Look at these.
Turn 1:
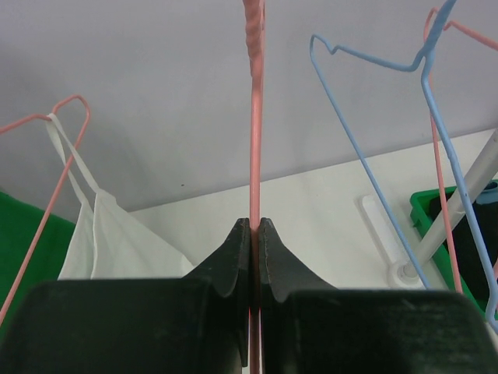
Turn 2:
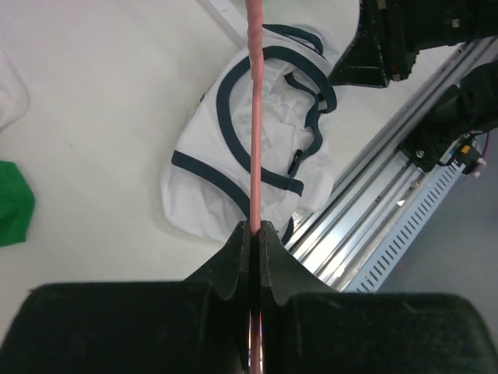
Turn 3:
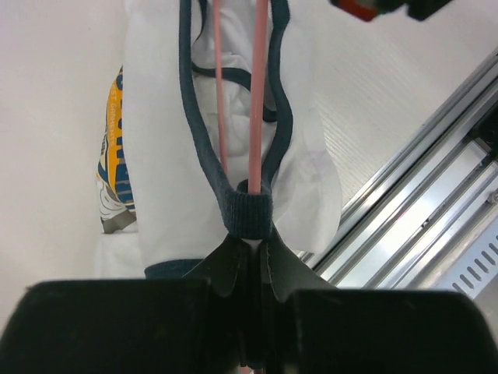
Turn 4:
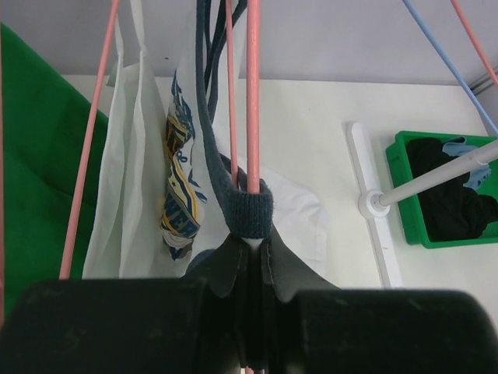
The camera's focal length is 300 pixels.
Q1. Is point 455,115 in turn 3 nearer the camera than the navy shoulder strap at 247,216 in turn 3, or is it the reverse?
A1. the navy shoulder strap at 247,216 in turn 3

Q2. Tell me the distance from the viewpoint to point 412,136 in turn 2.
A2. 0.520 m

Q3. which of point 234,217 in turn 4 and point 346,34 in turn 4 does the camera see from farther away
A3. point 346,34 in turn 4

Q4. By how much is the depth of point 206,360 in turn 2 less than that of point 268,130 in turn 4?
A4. 0.584 m

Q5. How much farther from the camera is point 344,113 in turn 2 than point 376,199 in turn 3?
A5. 0.194 m

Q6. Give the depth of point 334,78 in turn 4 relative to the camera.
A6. 0.720 m

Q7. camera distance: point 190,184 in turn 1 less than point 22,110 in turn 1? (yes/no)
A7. no

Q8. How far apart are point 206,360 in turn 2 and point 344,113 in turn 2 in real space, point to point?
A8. 0.513 m

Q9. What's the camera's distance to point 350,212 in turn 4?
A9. 0.614 m

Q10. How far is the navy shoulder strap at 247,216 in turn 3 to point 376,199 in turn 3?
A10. 0.237 m

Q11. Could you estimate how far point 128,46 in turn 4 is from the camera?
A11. 0.518 m

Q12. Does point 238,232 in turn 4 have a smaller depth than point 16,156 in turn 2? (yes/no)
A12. yes

